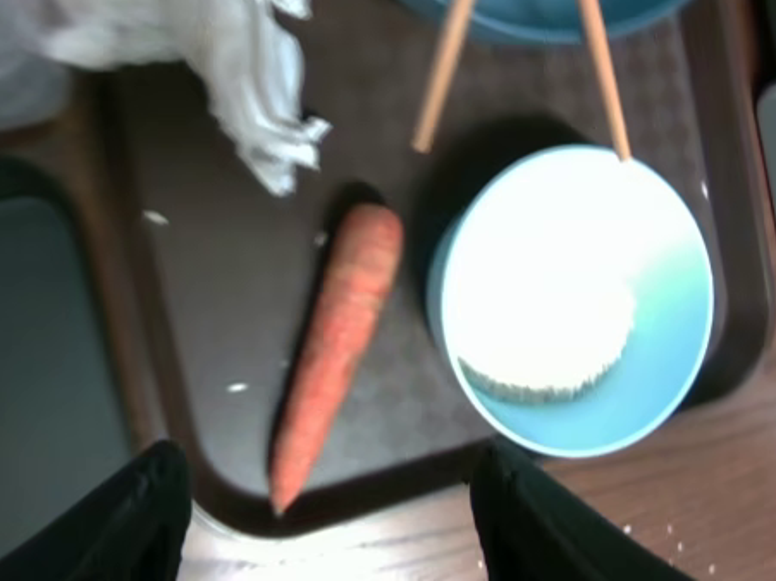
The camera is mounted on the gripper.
In the gripper's frame, the white tissue sits relative to its pointing line, up or down, at 69 mm up.
The left/right displacement of the black tray at [229, 262] relative to the tool tip is 40 mm left.
To bring the tool in line with the carrot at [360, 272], nudge it right.
Looking through the camera, the black tray at [229, 262] is about 232 mm away.
The fingertips would draw level with the white tissue after a forward move of 146 mm.
